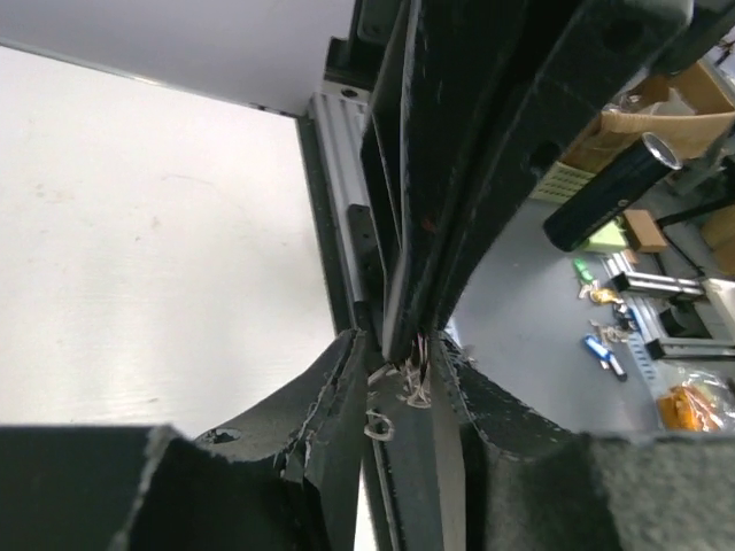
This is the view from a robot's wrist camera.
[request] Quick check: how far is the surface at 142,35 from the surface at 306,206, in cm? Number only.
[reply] 26.8
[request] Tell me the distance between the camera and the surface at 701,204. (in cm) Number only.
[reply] 328.0
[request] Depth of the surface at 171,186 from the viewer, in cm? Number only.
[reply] 52.2
